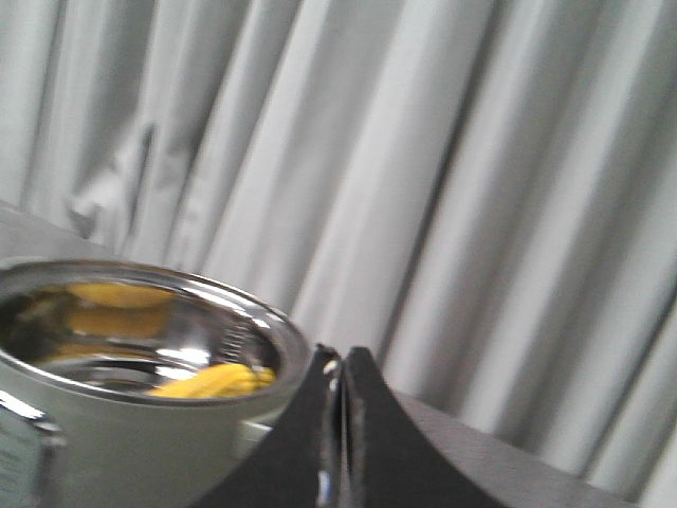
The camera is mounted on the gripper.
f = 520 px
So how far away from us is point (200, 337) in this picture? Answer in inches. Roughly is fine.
19
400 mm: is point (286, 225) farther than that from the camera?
yes
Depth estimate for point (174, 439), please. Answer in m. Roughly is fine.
0.28
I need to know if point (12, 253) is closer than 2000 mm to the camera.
yes
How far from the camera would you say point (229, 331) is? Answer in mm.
478
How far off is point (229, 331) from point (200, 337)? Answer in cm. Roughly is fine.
3
